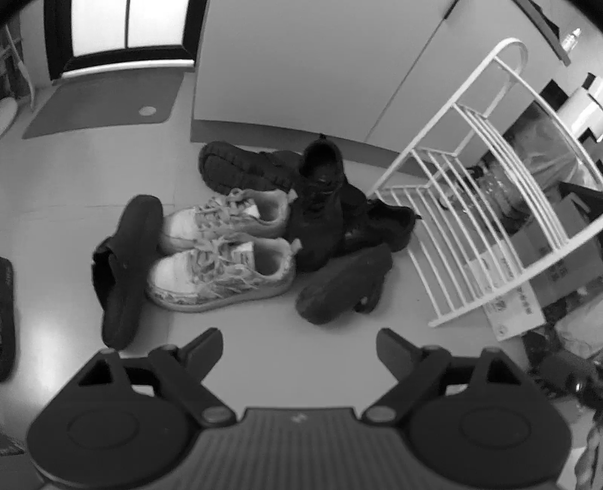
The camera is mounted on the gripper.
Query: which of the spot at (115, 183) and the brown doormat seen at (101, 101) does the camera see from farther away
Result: It's the brown doormat seen at (101, 101).
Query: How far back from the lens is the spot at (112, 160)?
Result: Looks like 21.0 inches.
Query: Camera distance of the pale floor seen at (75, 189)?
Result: I'd estimate 18.4 inches.
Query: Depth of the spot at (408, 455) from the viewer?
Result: Approximately 1.7 inches.
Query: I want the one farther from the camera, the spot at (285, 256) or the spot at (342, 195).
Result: It would be the spot at (342, 195).
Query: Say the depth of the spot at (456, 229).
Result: 31.7 inches.
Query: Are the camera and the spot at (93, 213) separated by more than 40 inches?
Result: no
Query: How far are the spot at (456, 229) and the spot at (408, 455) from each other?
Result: Straight line: 36.1 inches.
